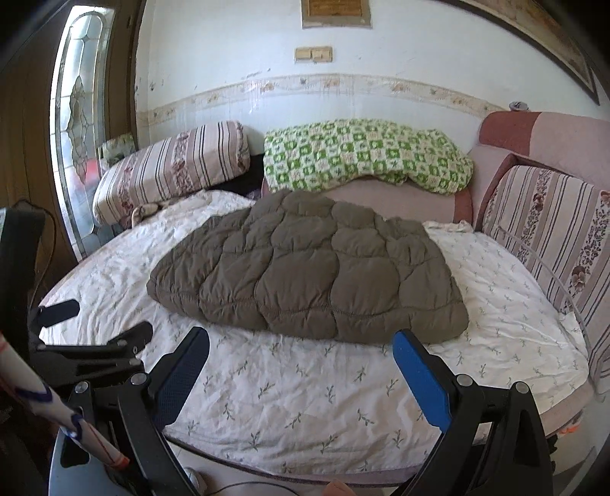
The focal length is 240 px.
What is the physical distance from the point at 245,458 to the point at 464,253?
681 millimetres

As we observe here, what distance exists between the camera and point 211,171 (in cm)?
80.2

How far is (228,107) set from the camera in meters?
0.934

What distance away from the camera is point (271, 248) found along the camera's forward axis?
357 millimetres

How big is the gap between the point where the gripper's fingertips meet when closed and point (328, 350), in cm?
20.2

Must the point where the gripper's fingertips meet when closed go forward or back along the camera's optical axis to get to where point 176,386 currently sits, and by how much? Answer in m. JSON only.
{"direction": "back", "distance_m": 0.056}

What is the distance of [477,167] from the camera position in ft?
2.262

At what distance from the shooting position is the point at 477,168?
69.2 cm

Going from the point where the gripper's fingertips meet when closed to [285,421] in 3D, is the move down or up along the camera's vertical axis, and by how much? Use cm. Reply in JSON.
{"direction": "down", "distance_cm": 13.9}

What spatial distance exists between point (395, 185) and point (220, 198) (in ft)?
2.115

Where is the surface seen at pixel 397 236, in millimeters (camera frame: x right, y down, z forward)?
(185, -51, 422)

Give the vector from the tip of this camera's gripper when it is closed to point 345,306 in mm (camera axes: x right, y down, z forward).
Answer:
(55, 19, 161)

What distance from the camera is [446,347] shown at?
29.2 centimetres

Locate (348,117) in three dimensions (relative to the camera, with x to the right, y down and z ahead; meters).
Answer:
(0.207, -0.644, 0.881)

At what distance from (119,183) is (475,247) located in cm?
135.2

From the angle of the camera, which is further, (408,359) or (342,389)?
(342,389)

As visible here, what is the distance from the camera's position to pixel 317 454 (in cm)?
18.4

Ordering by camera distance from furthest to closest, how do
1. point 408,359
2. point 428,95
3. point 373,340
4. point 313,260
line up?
point 428,95
point 313,260
point 373,340
point 408,359

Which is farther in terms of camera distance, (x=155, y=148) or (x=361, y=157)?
(x=155, y=148)

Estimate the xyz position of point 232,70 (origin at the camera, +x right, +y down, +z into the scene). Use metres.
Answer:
(-0.338, -0.952, 0.827)

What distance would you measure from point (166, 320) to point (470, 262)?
70.7 centimetres

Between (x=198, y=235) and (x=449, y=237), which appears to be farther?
(x=449, y=237)

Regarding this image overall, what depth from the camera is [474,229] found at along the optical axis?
715 millimetres

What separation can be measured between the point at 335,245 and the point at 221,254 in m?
0.190

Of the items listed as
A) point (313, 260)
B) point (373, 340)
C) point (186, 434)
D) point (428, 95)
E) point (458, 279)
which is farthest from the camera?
point (428, 95)

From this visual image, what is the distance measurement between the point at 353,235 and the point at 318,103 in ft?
2.714

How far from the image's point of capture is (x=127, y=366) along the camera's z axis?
0.097 metres
